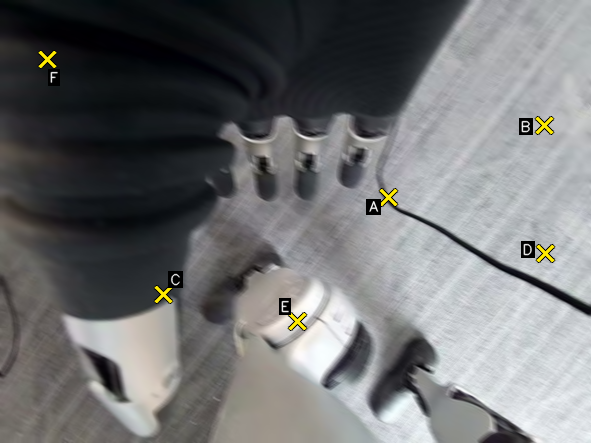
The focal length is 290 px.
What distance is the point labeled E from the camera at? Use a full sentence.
The point labeled E lies at roughly 8.9in from the camera.
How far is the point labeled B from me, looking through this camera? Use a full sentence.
In this image, the depth of the point labeled B is roughly 22.6in.
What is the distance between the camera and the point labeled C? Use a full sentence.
The point labeled C appears at a camera distance of 2.8in.
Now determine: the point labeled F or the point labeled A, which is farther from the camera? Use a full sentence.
Out of the point labeled F and the point labeled A, the one further from the camera is the point labeled A.
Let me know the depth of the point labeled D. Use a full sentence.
Relative to the camera, the point labeled D sits at a depth of 23.7in.
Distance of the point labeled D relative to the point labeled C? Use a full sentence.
The Euclidean distance from the point labeled C to the point labeled D measures 30.9in.
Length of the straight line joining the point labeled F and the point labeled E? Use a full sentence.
The estimated distance from the point labeled E to the point labeled F is 8.4in.
